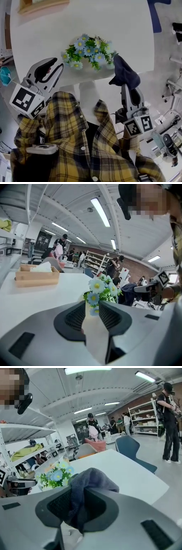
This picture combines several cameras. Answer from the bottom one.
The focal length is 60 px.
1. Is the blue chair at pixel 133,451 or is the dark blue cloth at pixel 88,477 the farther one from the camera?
The blue chair is farther.
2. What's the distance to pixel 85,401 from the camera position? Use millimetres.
About 2935 mm.
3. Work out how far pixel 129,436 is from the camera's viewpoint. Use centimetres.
About 88.6 cm.
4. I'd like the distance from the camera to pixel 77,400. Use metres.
Around 2.460 m.
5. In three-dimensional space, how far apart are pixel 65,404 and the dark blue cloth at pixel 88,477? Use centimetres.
~406.9 cm
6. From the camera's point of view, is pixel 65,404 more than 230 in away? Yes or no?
No.
